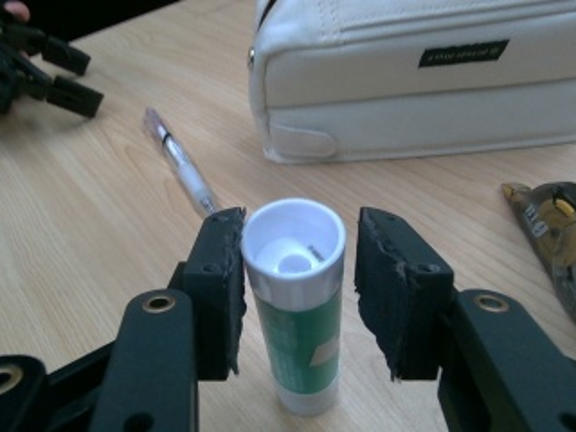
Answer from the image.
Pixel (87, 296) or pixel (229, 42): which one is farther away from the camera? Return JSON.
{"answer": "pixel (229, 42)"}
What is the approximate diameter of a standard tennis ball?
A standard tennis ball is approximately 6.7 centimetres in diameter.
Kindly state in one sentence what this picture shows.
The picture shows a black gripper positioned around an upright green and white cylinder on a wooden surface, with stationery items nearby.
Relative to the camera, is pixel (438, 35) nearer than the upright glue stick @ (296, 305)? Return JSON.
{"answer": false}
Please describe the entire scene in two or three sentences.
A green and white cylindrical object stands upright on a light wooden surface between the two black jaws of a gripper. Behind it are a pen and a white zippered pouch with a small dark label, while a brownish, translucent item lies at the right edge. Part of another black mechanical device is visible in the upper left corner.
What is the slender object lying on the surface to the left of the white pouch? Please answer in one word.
Pen
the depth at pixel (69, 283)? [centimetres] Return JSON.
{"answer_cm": 20.9}
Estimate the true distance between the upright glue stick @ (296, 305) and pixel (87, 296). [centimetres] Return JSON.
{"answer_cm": 16.0}
